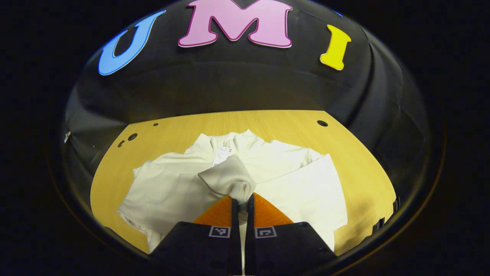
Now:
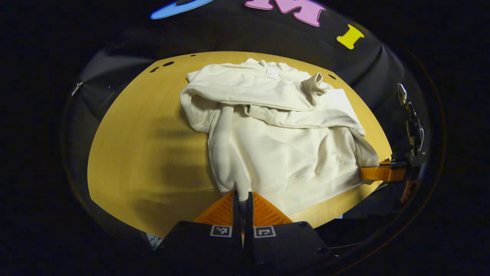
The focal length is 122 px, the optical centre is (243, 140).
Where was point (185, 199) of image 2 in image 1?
out of view
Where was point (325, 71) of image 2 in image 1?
[315, 114]
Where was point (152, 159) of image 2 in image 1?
out of view
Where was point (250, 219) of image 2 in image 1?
on the gripper
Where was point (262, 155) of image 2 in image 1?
out of view
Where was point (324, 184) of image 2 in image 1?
out of view
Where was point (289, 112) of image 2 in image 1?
hidden
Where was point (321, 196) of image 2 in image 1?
out of view
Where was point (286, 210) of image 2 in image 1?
out of view
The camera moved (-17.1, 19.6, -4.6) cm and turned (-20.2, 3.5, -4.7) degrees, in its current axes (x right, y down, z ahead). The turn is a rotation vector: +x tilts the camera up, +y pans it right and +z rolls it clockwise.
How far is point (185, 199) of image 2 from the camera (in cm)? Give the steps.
Match in image 1: out of view, so can't triangulate
Estimated depth ≈ 13.8 cm
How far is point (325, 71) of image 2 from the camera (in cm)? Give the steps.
Match in image 1: (315, 114)
Lens distortion: too large to triangulate
Estimated depth ≈ 52.8 cm
